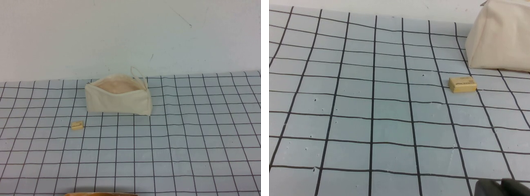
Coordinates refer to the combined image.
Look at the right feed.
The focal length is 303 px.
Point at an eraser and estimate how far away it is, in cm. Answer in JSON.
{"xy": [462, 83], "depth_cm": 41.2}
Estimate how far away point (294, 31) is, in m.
0.49
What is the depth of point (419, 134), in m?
0.34
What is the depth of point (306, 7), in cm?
53.7
